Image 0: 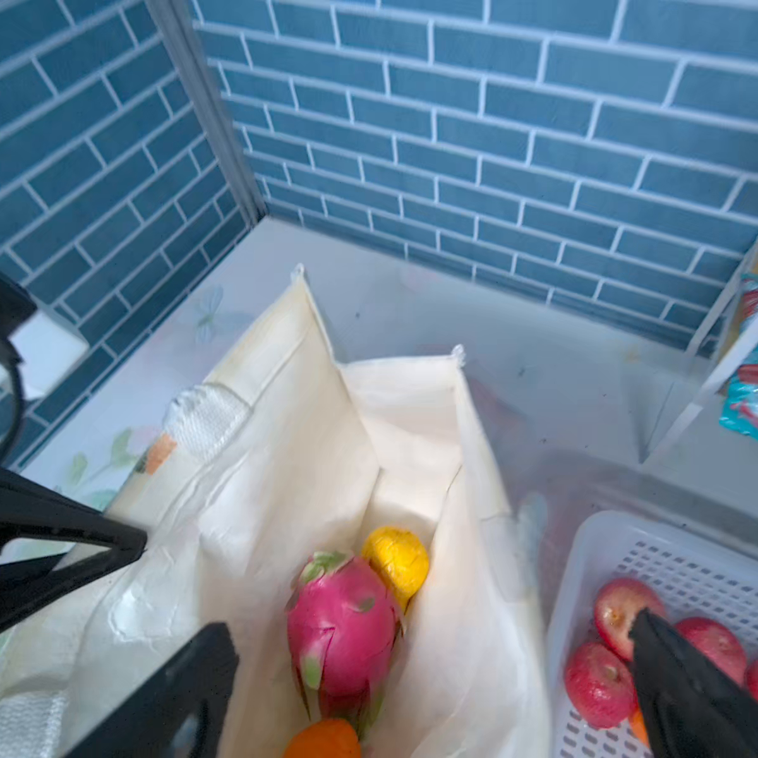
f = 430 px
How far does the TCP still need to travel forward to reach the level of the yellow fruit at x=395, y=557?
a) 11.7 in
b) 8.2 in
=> b
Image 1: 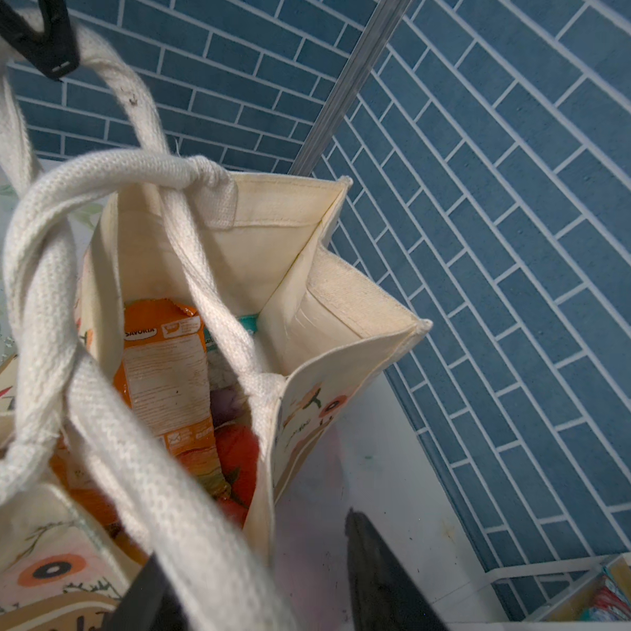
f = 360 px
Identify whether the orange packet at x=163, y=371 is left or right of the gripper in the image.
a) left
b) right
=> a
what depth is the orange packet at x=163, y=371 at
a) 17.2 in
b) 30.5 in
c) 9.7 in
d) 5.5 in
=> c
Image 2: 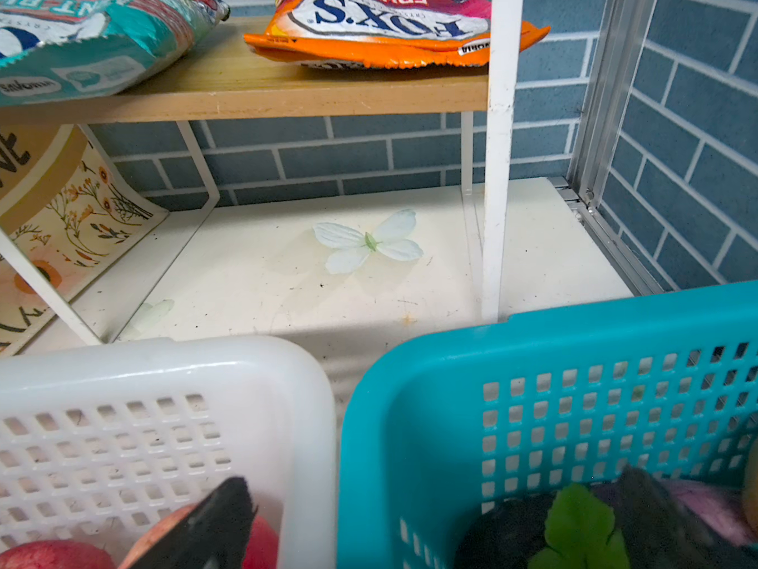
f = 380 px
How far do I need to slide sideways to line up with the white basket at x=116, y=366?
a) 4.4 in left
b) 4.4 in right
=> a
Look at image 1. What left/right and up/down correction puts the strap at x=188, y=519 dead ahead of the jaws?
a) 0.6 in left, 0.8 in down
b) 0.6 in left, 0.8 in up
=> b
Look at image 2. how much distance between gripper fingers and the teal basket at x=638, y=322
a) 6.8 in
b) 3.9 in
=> b
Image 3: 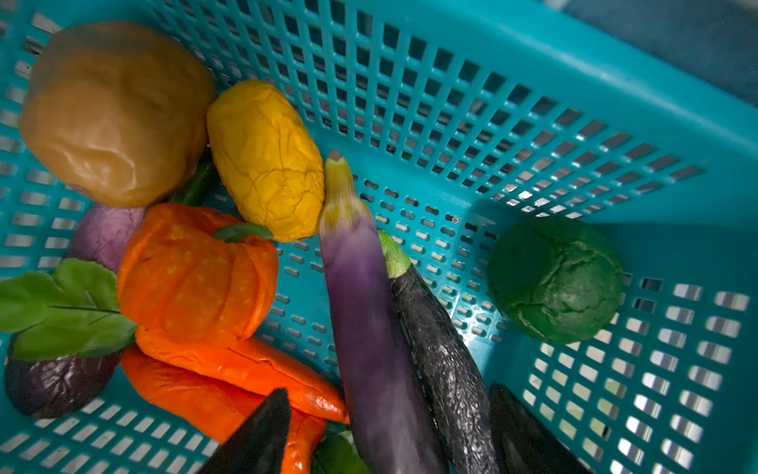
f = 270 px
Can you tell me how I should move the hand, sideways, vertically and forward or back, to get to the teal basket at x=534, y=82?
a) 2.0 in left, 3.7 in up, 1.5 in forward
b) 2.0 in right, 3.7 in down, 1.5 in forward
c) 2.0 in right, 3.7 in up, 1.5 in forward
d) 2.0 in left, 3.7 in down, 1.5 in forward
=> c
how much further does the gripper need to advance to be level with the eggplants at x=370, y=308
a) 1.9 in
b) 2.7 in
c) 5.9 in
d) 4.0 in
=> a
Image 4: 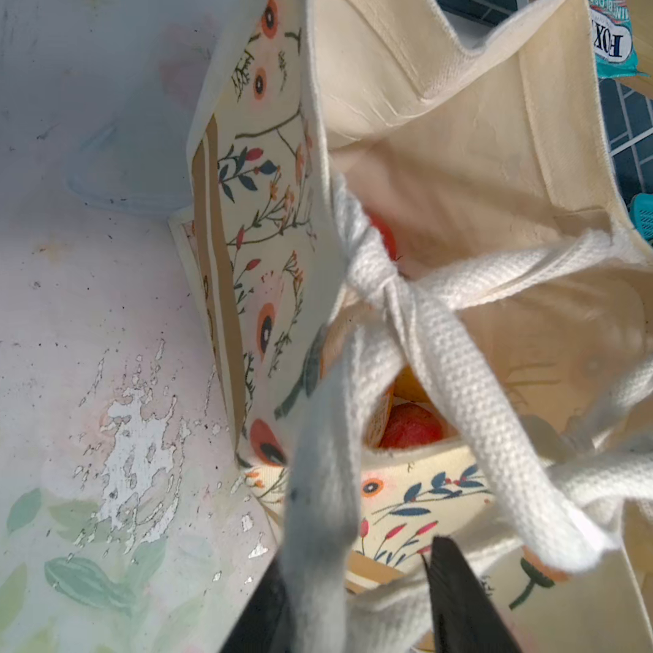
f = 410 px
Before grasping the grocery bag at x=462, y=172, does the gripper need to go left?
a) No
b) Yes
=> a
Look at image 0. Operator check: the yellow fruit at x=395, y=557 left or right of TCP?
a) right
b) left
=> b
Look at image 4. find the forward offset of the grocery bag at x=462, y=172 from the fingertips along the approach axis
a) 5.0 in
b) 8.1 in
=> b
